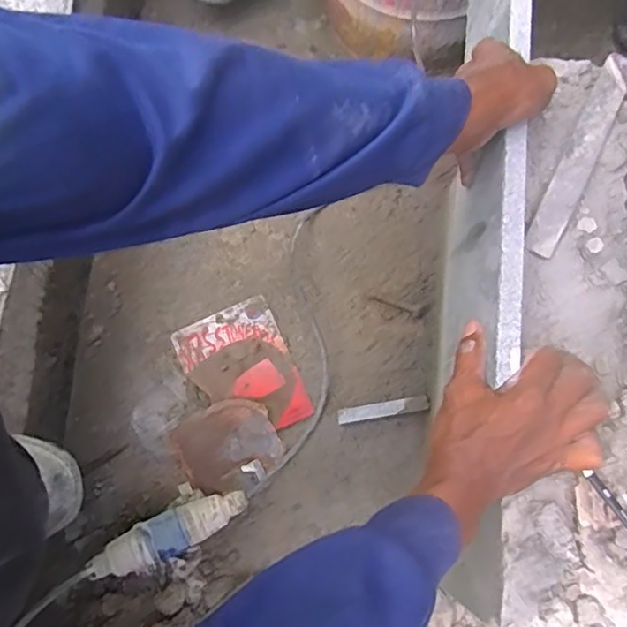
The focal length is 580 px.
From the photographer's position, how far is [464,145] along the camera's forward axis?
43.9 cm

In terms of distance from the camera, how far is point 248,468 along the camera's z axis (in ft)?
2.490

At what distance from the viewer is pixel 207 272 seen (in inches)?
33.23

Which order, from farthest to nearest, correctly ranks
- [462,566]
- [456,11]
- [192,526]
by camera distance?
1. [456,11]
2. [192,526]
3. [462,566]

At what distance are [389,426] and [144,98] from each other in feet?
2.047

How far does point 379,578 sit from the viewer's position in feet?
1.109

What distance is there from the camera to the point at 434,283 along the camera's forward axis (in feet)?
2.719

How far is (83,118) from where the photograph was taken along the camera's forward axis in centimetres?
21.9

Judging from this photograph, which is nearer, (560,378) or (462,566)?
(560,378)

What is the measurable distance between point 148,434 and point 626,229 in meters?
0.614

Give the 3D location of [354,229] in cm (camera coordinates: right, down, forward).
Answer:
(6.2, -12.7, 86.9)

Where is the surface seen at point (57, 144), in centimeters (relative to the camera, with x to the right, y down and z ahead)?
(-9.5, -6.3, 21.5)

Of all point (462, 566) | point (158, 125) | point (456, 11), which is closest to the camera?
point (158, 125)

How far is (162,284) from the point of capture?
32.99 inches

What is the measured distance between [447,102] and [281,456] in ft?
1.710

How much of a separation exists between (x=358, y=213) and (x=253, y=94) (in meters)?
0.596

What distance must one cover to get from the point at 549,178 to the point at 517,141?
0.057 m

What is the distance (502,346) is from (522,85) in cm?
19.8

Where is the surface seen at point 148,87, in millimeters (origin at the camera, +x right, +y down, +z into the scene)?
(-70, -96, 247)

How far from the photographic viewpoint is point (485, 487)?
40.9cm

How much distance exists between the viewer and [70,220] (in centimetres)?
24.8

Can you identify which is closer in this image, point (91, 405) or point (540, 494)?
point (540, 494)

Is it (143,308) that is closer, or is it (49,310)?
(49,310)
